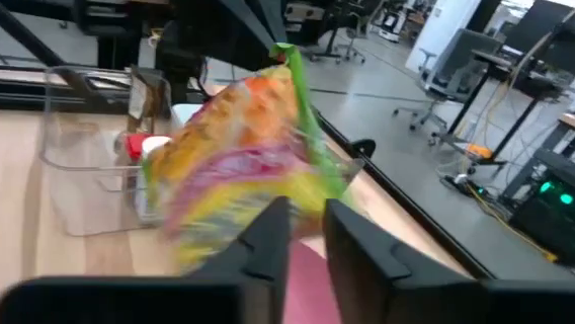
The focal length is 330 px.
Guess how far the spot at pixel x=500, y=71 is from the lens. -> 305.3 cm.
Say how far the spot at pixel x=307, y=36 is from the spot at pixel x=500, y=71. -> 346.7 cm.
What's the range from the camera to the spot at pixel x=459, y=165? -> 320.1 cm.
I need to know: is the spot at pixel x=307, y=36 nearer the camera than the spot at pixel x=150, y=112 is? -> Yes.
